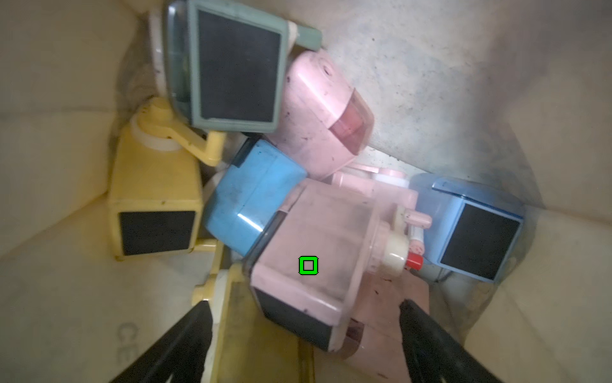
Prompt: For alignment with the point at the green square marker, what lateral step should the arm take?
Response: Best guess: 0.1 cm to the right.

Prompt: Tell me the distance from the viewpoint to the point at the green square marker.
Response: Estimated at 10.5 cm.

